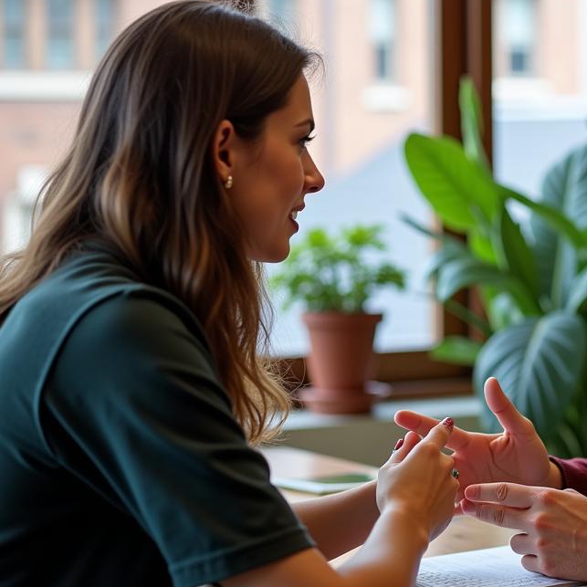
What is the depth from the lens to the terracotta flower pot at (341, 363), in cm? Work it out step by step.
Edges: (341, 312), (341, 415)
True size across the line of sight ~ 27.5 cm
Apparent size = 415 - 312 = 103 px
Focal length ~ 1320 px
Depth = focal length * true size / apparent size = 1320 * 27.5 / 103 = 352.4 cm
